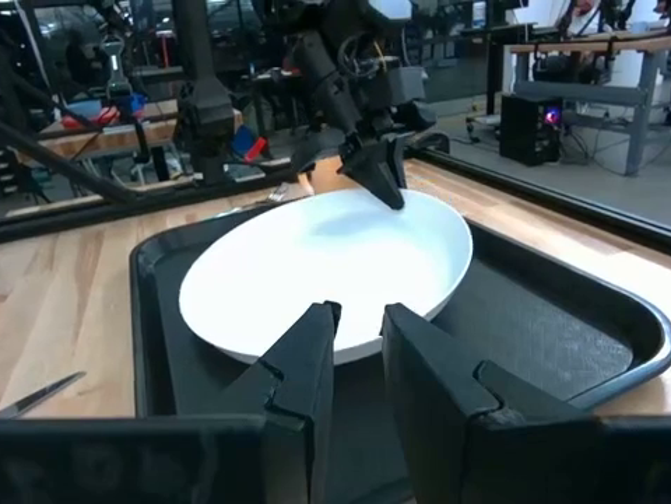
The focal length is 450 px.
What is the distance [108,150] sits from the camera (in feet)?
5.243

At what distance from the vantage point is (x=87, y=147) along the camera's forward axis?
5.181 feet

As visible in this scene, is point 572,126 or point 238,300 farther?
point 572,126

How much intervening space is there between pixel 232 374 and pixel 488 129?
4560 mm

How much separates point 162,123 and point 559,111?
9.687 feet

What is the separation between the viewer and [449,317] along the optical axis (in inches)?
14.81

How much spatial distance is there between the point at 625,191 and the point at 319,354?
11.040 ft

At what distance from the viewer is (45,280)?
0.520m

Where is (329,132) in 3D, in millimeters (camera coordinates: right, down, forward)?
(-6, -114, 434)

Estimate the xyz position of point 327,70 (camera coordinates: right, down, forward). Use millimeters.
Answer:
(-8, -185, 464)

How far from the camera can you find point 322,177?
55.0cm

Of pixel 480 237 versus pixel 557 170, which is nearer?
pixel 480 237

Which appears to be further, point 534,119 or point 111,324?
point 534,119

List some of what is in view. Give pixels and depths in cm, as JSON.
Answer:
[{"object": "tray", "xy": [550, 329], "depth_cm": 34.7}]

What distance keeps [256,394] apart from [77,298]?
48.5cm

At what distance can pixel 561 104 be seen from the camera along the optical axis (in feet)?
11.177

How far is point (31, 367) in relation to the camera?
1.204 ft

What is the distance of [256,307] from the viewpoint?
41.2 centimetres
